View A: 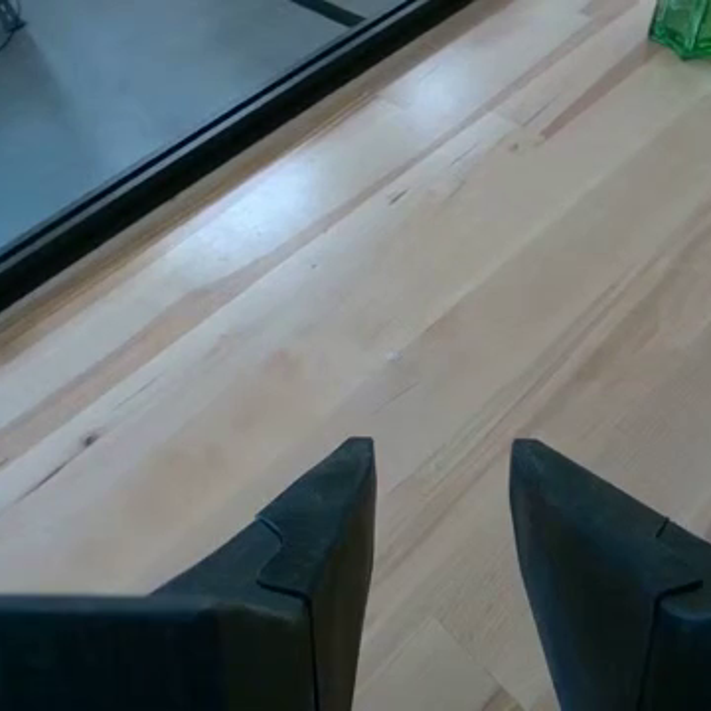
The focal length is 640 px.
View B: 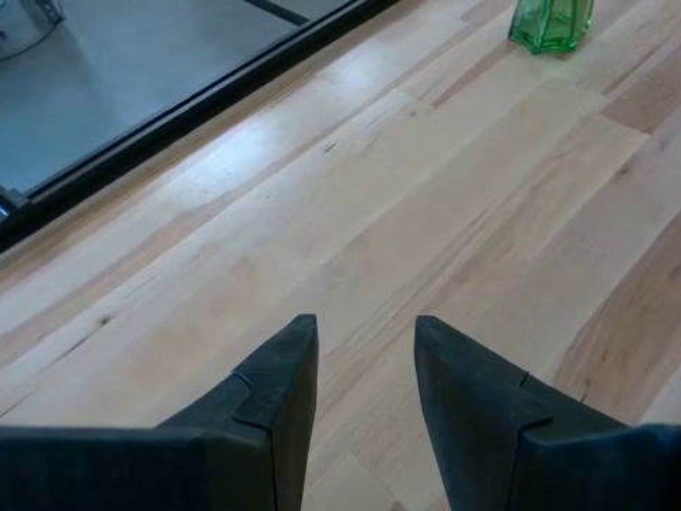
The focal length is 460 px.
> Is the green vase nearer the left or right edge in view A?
Right.
